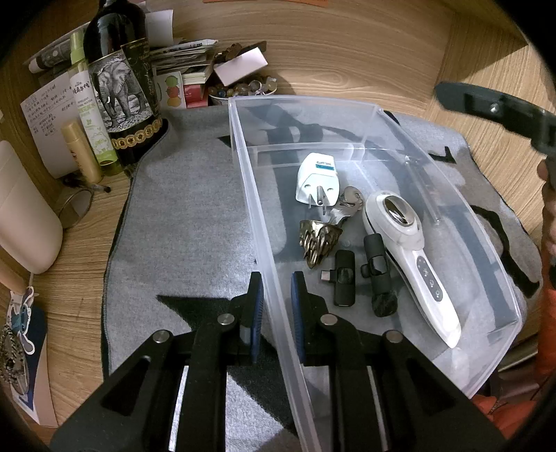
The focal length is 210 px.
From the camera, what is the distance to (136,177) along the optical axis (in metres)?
0.185

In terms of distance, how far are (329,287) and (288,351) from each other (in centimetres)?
9.3

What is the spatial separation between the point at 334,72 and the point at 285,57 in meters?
0.103

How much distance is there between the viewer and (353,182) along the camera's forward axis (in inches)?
8.74

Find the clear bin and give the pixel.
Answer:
[243, 174]

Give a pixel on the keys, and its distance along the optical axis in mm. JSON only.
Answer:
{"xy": [348, 200], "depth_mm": 189}

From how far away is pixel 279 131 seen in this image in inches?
7.94

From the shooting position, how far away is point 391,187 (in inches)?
7.99

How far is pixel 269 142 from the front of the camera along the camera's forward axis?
0.688ft

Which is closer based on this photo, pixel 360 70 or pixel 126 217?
pixel 126 217

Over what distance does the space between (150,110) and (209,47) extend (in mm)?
110

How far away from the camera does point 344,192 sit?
195 mm

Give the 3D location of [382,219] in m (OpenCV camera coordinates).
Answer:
(0.080, -0.004, 0.150)

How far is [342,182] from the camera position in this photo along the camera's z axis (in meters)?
0.220

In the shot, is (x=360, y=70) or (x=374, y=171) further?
(x=360, y=70)

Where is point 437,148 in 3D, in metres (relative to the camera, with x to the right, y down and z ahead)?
(0.312, -0.148, 0.311)

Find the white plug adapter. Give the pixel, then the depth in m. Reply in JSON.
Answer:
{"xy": [316, 177], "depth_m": 0.166}

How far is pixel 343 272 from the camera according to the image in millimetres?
149

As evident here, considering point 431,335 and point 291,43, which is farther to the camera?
point 291,43

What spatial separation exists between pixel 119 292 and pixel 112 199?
135 millimetres
